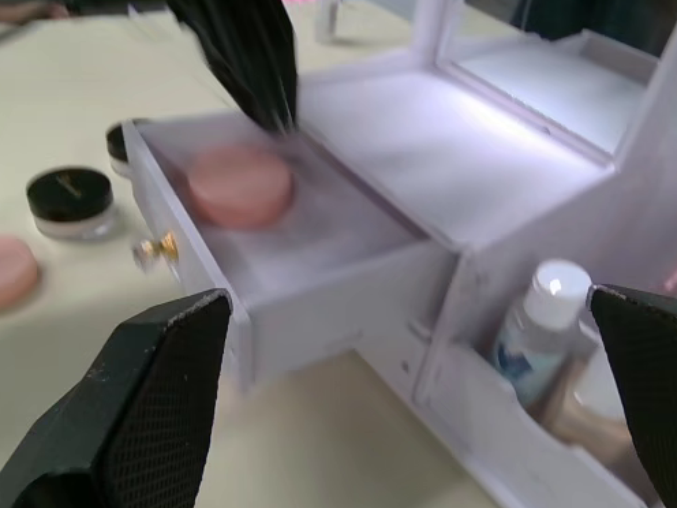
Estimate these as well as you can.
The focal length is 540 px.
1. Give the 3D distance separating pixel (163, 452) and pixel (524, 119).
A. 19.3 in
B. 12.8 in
B
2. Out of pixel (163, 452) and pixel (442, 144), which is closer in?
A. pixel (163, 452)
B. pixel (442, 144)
A
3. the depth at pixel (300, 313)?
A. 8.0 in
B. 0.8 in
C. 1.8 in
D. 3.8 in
A
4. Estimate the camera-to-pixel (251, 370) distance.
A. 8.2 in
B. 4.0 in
A
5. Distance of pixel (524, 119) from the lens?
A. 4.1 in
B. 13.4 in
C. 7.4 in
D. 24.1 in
B
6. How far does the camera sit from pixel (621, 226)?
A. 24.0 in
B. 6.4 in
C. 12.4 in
C
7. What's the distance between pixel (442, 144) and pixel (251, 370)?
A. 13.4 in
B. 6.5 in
B
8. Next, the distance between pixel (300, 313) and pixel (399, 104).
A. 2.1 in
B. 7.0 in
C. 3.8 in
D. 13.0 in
B
